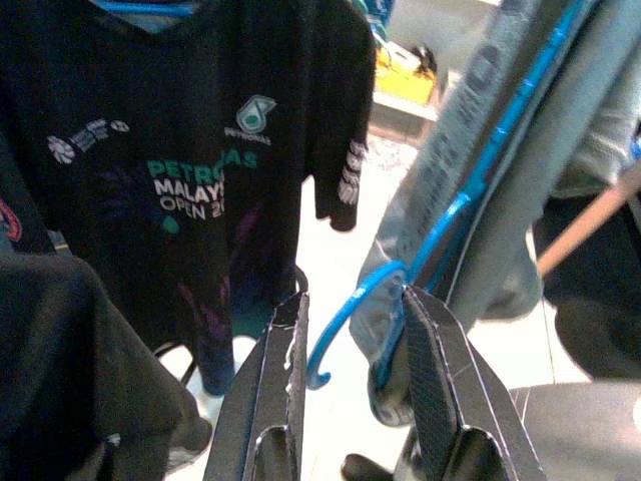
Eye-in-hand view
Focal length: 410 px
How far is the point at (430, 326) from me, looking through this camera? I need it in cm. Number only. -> 8.8
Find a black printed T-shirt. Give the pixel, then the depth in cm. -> (191, 170), 43.2 cm
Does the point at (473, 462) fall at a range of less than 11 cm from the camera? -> yes
